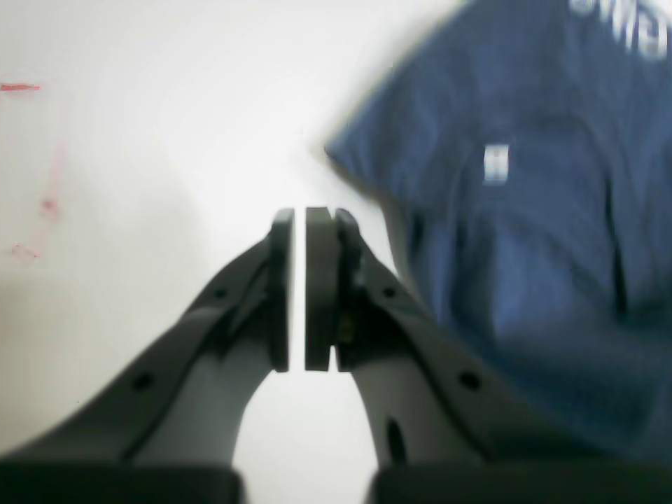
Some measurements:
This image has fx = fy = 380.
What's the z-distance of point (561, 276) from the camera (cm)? 22.9 centimeters.
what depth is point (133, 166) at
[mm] 282 millimeters.
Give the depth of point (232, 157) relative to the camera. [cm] 28.8 centimeters.
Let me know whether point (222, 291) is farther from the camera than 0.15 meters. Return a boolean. False
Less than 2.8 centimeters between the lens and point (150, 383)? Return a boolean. False
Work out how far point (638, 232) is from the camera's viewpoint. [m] 0.256 meters.
